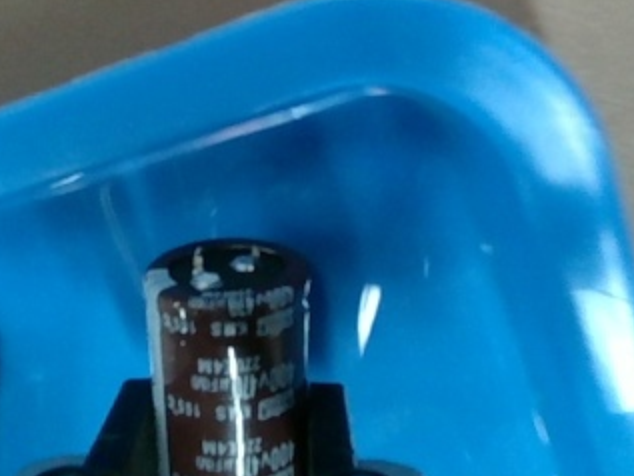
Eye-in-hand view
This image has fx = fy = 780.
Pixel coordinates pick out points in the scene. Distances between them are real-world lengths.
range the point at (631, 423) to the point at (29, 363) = 13 centimetres
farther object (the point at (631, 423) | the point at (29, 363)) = the point at (29, 363)
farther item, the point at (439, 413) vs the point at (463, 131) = the point at (439, 413)
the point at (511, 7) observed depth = 14 centimetres
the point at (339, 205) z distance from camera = 16 centimetres
